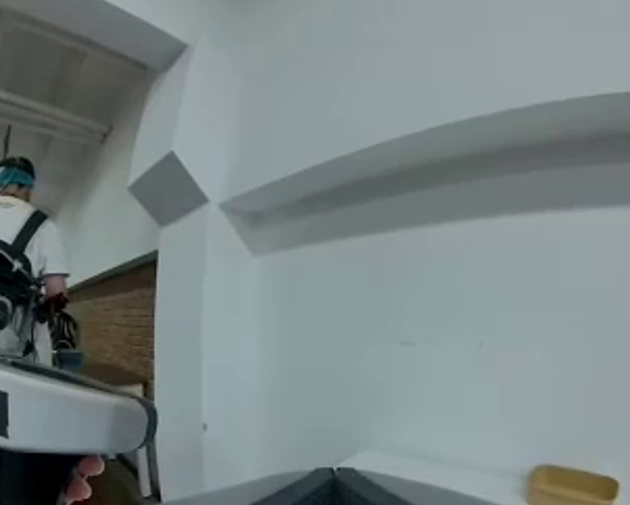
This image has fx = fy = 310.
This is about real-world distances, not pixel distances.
- point x=207, y=44 distance from point x=330, y=130: 75 centimeters
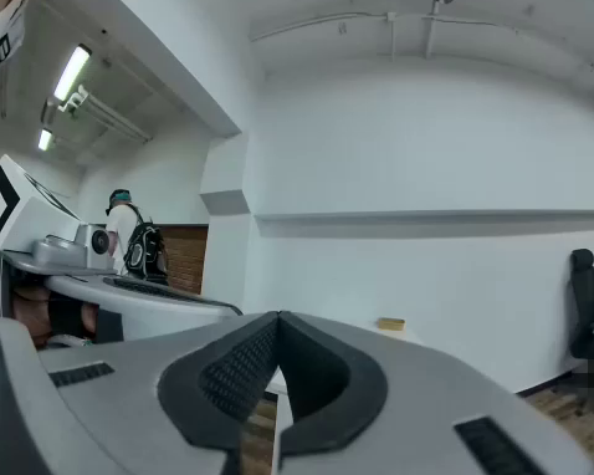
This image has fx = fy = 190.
- point x=423, y=234 distance from point x=324, y=66: 190 centimeters
